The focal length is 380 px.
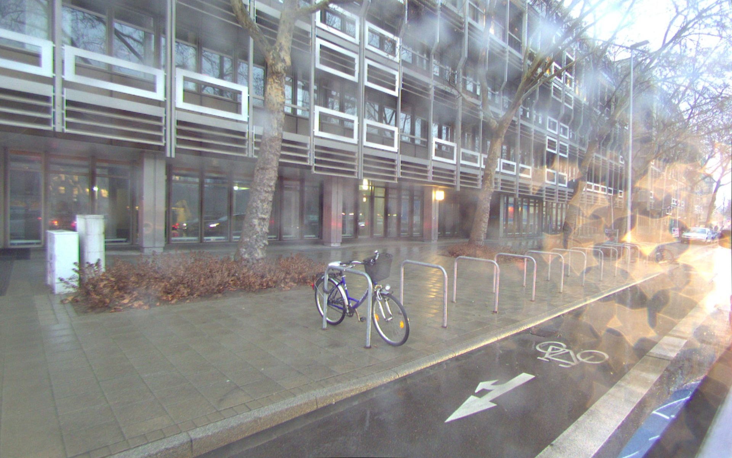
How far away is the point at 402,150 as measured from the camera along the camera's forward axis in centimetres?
1946

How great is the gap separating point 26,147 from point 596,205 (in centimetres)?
4778

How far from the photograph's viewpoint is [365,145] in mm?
17669

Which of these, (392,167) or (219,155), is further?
(392,167)

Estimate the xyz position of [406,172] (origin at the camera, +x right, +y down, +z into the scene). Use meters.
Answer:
(2.37, -2.60, 19.62)

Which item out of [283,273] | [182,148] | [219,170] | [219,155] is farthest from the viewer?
[219,170]

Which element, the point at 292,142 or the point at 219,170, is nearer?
the point at 292,142

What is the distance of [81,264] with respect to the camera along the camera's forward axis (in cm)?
609

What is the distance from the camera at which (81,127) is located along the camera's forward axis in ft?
33.9

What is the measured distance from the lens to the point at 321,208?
65.5 ft

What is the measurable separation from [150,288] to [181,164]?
10420 millimetres

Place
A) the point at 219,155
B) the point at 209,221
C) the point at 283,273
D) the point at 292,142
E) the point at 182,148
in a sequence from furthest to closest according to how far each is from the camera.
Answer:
1. the point at 209,221
2. the point at 292,142
3. the point at 219,155
4. the point at 182,148
5. the point at 283,273

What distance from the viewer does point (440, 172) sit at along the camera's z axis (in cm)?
2167

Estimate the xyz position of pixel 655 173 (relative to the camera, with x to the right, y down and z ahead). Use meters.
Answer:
(34.81, -5.85, 44.79)

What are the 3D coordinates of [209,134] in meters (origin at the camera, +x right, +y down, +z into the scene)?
(-5.09, -2.91, 12.70)

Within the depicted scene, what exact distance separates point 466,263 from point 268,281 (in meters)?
7.39

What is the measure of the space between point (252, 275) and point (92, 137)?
705cm

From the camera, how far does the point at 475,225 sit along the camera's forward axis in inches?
609

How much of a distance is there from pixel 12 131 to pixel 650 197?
5588 centimetres

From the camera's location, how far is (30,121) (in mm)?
9604

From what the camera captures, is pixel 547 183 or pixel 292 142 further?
pixel 547 183

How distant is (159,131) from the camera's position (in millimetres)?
10726

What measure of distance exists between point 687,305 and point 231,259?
9.00 metres
